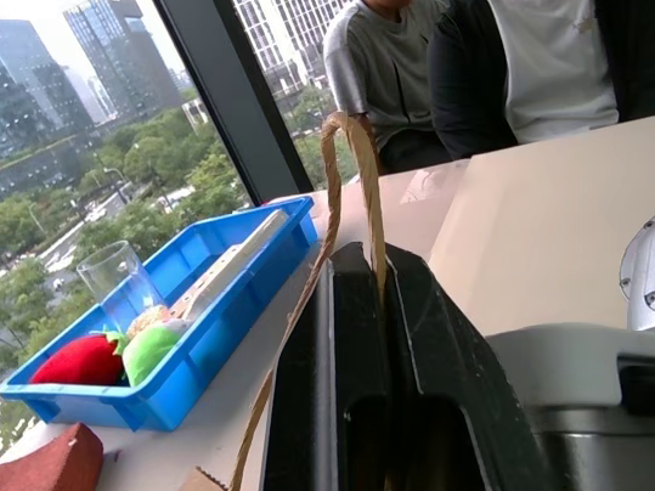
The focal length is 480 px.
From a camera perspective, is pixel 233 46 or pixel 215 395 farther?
pixel 233 46

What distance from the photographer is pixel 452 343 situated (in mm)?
65

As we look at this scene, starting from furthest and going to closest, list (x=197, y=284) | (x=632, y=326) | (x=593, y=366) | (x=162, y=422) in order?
(x=197, y=284)
(x=162, y=422)
(x=632, y=326)
(x=593, y=366)

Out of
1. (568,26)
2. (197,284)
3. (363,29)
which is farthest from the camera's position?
(363,29)

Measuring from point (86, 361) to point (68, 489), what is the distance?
0.139 m

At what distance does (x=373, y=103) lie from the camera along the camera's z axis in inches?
46.04

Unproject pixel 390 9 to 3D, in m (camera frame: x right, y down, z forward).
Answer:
(0.151, -0.564, 1.123)

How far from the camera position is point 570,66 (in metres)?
0.860

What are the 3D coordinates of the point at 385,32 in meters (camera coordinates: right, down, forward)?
(0.139, -0.510, 1.129)

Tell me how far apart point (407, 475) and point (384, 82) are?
117.7 centimetres

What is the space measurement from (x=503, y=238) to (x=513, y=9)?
2.002ft

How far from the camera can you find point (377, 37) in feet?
3.691

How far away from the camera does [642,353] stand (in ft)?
0.336

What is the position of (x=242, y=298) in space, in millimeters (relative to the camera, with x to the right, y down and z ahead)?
(-85, 54, 483)

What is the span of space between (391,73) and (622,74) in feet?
1.630

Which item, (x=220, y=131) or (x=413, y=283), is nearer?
(x=413, y=283)

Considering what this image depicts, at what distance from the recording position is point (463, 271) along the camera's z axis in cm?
43.2

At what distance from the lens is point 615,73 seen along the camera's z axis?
0.850 m

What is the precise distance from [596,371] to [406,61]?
45.84 inches

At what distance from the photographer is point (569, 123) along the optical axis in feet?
2.897

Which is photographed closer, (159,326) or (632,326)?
(632,326)

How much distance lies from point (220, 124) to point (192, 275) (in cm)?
62.4

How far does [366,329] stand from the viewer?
0.066m
